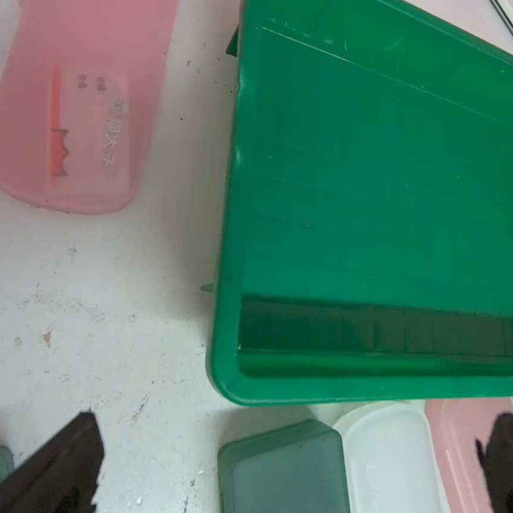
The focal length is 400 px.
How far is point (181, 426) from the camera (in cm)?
21.8
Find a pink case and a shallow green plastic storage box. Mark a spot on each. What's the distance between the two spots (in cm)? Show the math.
Pink case: pixel (65, 142), depth ≈ 20.7 cm
Shallow green plastic storage box: pixel (427, 266), depth ≈ 31.6 cm
Difference in the image plane ≈ 23.6 cm
Depth difference = 31.6 − 20.7 = 10.9 cm
Straight-line distance = √(difference in the image plane² + depth difference²) = √(23.6² + 10.9²) = 26.0 cm
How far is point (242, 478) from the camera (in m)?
0.206
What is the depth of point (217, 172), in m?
0.258
